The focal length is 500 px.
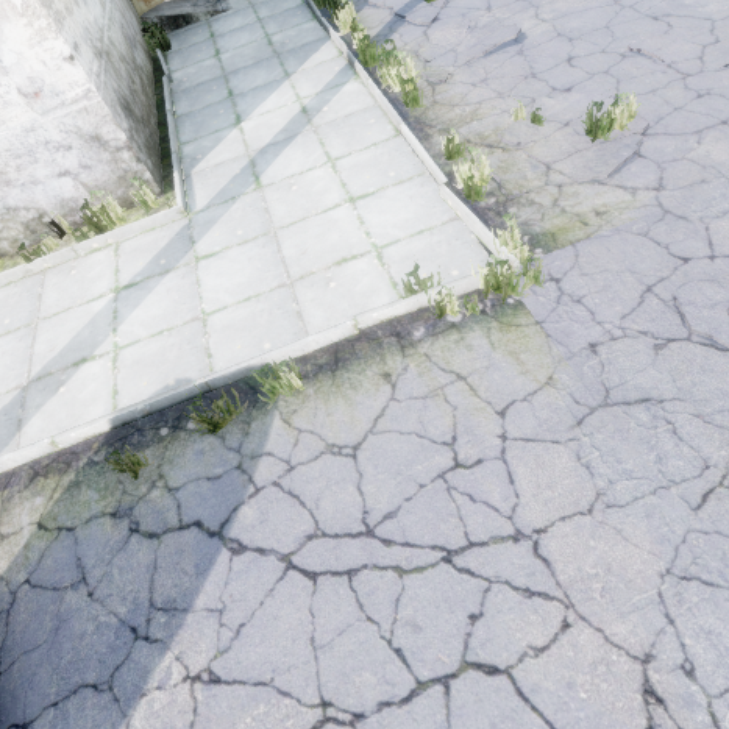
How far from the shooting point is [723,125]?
5.40 metres

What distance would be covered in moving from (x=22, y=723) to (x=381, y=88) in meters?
8.24

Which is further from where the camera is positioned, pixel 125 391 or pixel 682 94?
pixel 682 94

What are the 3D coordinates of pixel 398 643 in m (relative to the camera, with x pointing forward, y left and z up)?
(3.10, -0.22, -1.80)

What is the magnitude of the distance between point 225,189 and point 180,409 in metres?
3.55

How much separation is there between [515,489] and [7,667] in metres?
3.92

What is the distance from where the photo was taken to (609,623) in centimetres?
289

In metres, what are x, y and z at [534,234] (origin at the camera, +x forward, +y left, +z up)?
(5.07, -1.73, 1.30)

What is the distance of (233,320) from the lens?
5352 millimetres

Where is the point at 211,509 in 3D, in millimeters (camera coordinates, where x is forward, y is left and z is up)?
(4036, 1227, -1184)

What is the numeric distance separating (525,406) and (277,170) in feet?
16.0

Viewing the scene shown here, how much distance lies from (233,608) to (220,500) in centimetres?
87

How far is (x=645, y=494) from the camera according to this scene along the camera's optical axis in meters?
3.29

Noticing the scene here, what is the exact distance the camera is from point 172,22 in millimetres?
11344

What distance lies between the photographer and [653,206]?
4.91 m

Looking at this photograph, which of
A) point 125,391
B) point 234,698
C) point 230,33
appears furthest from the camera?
point 230,33

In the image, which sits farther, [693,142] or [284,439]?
[693,142]

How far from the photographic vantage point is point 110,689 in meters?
3.38

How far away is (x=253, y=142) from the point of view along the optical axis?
7596 mm

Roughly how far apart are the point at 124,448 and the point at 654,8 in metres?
9.06

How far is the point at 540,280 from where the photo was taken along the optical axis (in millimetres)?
4682

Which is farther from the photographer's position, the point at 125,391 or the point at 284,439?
the point at 125,391

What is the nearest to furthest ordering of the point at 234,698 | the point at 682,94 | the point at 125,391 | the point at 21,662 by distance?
the point at 234,698, the point at 21,662, the point at 125,391, the point at 682,94
